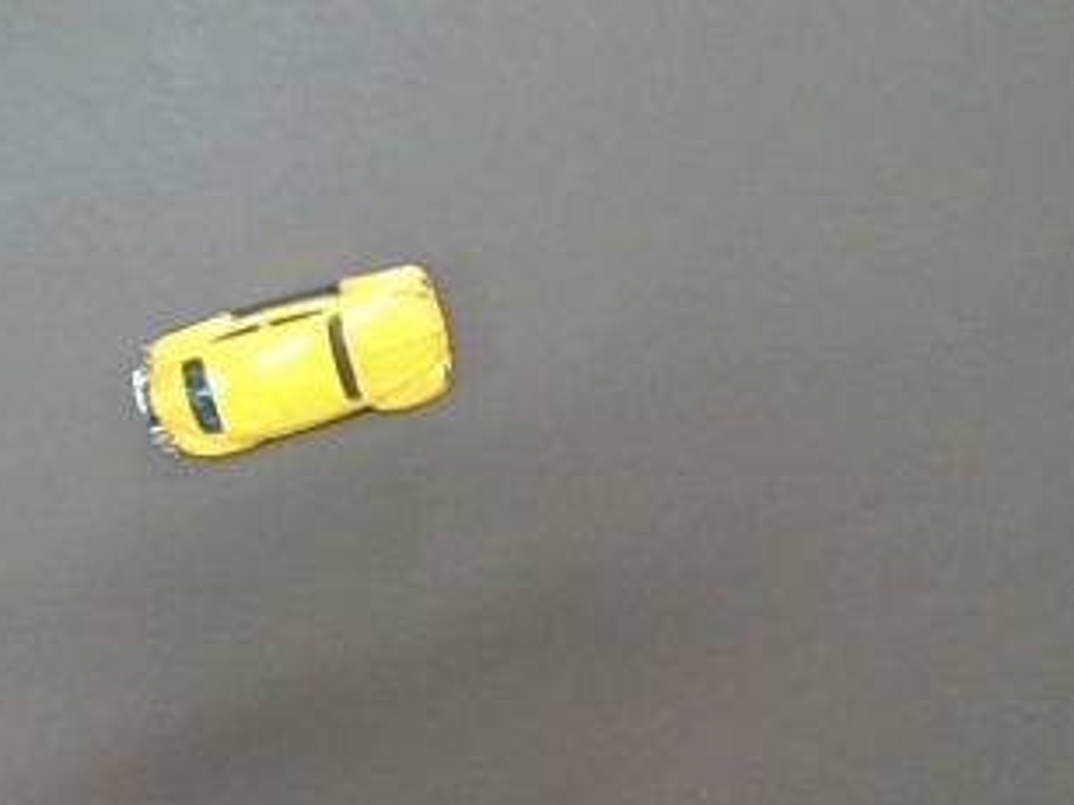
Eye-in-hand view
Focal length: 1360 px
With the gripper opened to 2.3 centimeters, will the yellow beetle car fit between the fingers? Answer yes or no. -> No
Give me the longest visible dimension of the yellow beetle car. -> 11.1 centimeters
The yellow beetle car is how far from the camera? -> 45.5 centimeters
